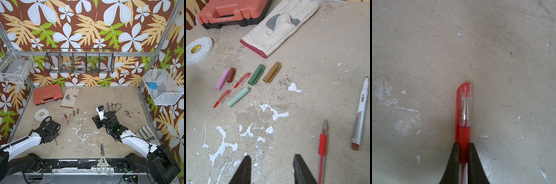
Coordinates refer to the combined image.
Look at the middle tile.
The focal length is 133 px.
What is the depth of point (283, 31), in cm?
37.9
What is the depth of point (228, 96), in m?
0.325
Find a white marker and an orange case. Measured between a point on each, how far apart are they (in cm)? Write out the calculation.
White marker: at (360, 112), depth: about 21.7 cm
Orange case: at (236, 4), depth: about 45.7 cm
Offset across the image: about 40.4 cm
Depth offset = 45.7 - 21.7 = 24.0 cm
Straight-line distance = sqrt(offset across the image^2 + depth offset^2) = sqrt(40.4^2 + 24.0^2) = 47.0 cm
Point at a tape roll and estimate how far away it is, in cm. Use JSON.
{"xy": [196, 50], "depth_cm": 46.5}
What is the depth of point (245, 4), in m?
0.437
